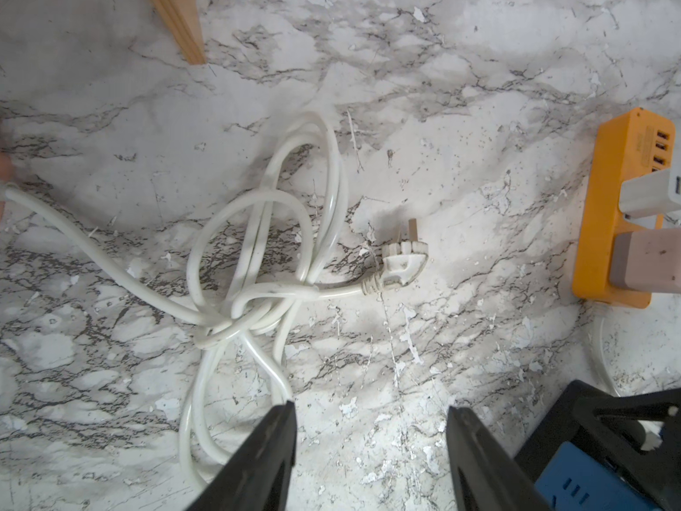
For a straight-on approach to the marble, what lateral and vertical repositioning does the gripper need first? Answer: right: 0.097 meters, up: 0.099 meters
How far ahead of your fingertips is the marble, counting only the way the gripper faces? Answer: ~0.236 meters
